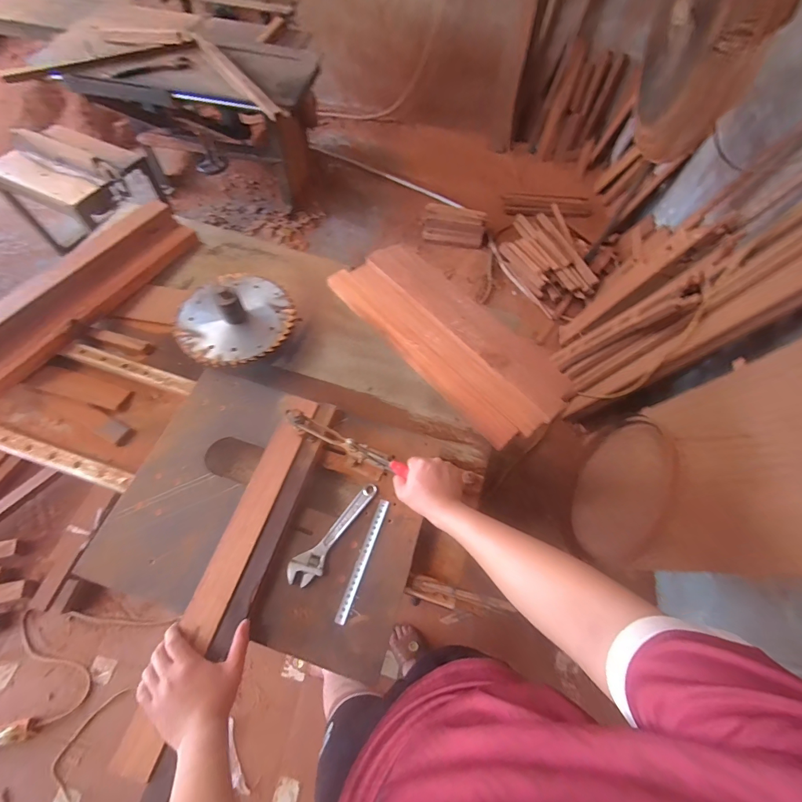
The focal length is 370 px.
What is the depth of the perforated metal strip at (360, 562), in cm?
61.5
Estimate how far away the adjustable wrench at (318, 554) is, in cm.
62.4
